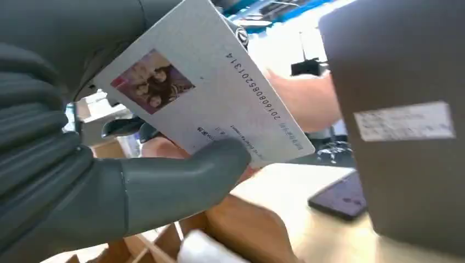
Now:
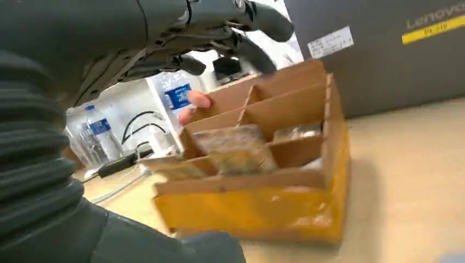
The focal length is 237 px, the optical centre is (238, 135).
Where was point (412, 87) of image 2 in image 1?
out of view
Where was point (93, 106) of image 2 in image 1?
hidden
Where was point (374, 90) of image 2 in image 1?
out of view
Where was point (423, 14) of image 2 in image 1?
out of view
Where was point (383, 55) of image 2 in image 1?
out of view
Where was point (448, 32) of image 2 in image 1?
out of view
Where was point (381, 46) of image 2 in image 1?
out of view
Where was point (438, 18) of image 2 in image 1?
out of view
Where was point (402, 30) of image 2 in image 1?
out of view
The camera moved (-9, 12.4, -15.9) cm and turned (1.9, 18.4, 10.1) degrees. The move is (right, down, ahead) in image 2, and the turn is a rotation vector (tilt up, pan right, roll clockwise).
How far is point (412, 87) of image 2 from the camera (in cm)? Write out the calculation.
Match in image 1: out of view, so can't triangulate
Estimated depth ~ 37.4 cm
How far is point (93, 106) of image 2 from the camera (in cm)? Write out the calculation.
Match in image 1: hidden, so can't triangulate
Estimated depth ~ 84.0 cm
